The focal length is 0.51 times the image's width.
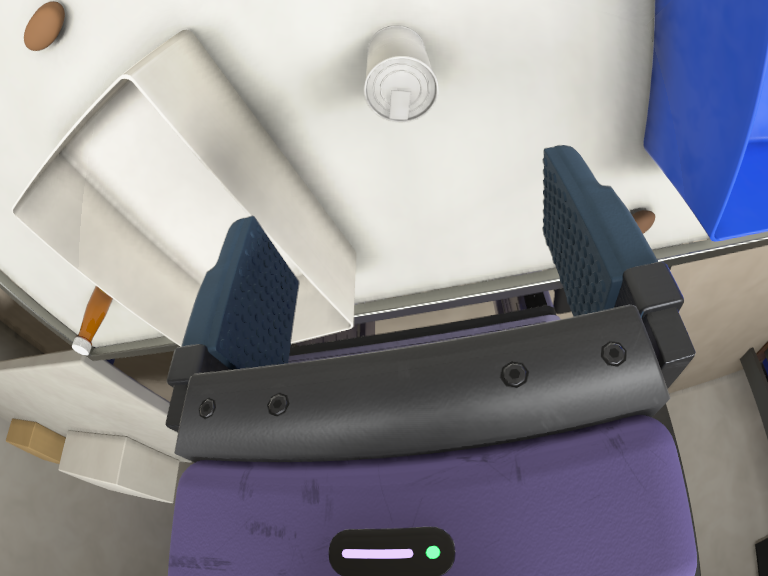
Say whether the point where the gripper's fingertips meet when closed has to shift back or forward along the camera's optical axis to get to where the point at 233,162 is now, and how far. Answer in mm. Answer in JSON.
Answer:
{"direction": "forward", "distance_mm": 181}

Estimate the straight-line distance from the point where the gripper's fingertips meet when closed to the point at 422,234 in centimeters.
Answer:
38.3

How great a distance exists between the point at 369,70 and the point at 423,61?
3.9 cm

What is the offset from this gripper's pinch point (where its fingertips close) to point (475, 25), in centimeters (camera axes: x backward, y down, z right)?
(-16.3, -21.6, 7.6)

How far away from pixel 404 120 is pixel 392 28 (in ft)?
0.34

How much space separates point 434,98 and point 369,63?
2.28 inches

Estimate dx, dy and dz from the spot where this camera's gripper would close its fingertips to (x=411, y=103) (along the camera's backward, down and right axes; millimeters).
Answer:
(-136, -114, 13)

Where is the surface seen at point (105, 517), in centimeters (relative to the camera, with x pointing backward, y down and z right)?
(-270.2, 229.0, -277.9)

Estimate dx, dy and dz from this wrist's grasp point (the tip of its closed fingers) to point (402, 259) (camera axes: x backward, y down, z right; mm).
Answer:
(-415, -18, 19)

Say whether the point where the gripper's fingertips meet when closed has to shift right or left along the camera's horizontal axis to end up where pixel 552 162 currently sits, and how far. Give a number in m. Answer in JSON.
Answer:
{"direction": "right", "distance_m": 0.041}

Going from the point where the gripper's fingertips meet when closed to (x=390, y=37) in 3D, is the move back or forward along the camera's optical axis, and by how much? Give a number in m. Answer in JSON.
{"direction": "forward", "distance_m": 0.142}

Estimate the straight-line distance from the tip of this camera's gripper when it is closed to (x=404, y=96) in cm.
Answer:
17.5

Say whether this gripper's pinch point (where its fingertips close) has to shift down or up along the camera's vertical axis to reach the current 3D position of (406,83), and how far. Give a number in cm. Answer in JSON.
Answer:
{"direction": "up", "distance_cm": 12.4}

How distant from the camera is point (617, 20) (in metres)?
0.27

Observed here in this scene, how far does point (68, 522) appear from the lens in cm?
226.9

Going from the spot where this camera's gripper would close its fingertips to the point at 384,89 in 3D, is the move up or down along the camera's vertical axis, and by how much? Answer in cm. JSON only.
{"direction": "up", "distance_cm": 12.1}

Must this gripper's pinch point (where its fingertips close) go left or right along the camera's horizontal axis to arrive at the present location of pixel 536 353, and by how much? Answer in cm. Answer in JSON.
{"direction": "right", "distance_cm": 1.9}

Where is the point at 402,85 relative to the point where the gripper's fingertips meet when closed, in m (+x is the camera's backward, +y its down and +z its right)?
(-0.125, -0.123, 0.006)

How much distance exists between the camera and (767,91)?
27.5cm

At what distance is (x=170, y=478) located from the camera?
5.412 ft
